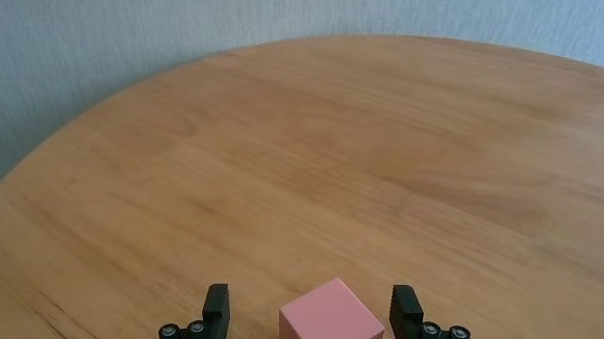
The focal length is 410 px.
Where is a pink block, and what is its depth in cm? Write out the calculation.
Location: (329, 332)
Edges: (279, 323), (384, 328)
Size in the image = sqrt((384 - 279)^2 + (328 - 323)^2) = 105 px
Physical size: about 4.1 cm
Depth = focal length * physical size / size in the image = 410 * 4.1 / 105 = 16.0 cm
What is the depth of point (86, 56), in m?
0.397
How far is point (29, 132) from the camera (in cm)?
41.4
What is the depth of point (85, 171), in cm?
28.4
